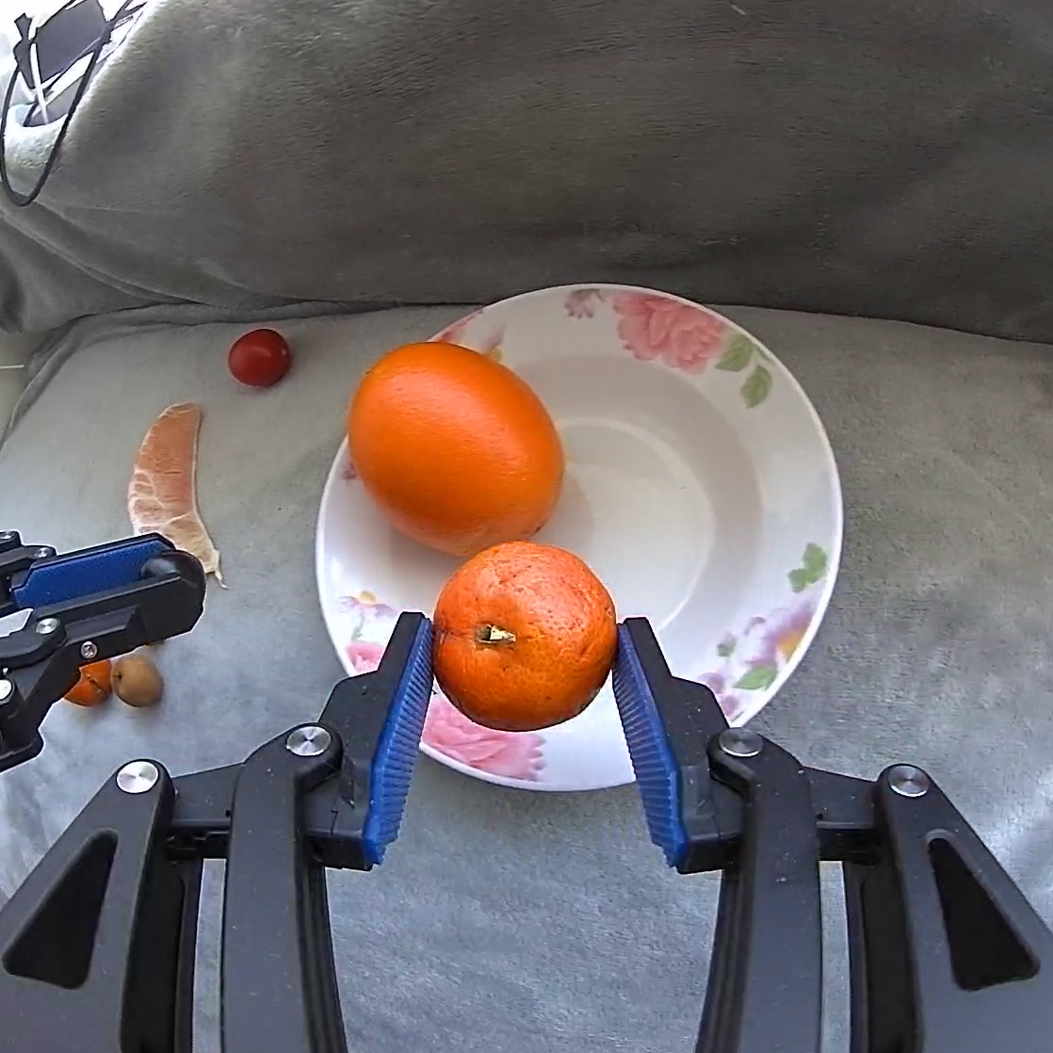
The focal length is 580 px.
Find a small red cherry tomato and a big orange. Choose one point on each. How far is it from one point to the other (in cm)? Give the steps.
Small red cherry tomato: pixel (259, 359), depth ≈ 27.2 cm
Big orange: pixel (453, 440), depth ≈ 16.6 cm
Difference in the image plane ≈ 12.4 cm
Depth difference = 27.2 − 16.6 = 10.6 cm
Total distance = √(difference in the image plane² + depth difference²) = √(12.4² + 10.6²) = 16.3 cm
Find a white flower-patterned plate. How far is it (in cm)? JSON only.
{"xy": [699, 499], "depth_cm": 19.7}
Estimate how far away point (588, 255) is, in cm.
23.3
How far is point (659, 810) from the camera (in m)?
0.07
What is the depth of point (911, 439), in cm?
18.6
